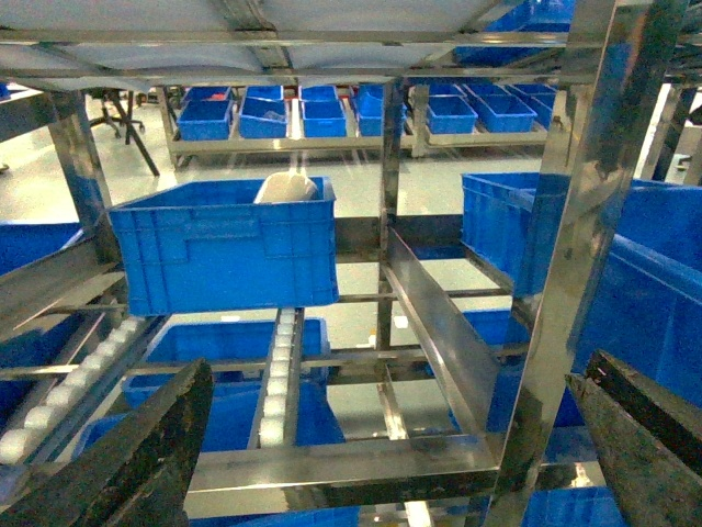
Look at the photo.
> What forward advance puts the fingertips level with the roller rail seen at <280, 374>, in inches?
Around 13 inches
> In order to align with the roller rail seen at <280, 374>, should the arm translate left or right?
Left
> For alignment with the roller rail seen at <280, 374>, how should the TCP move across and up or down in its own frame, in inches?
Left by 4 inches, down by 12 inches
